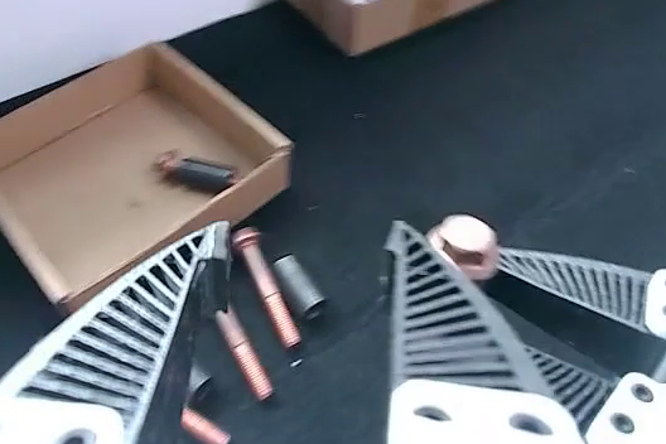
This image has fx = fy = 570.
* **the loose black sleeve width estimate:** 1.8 centimeters.
* **max dimension of the loose black sleeve:** 3.8 centimeters.
* **the loose black sleeve range from camera:** 31.8 centimeters.
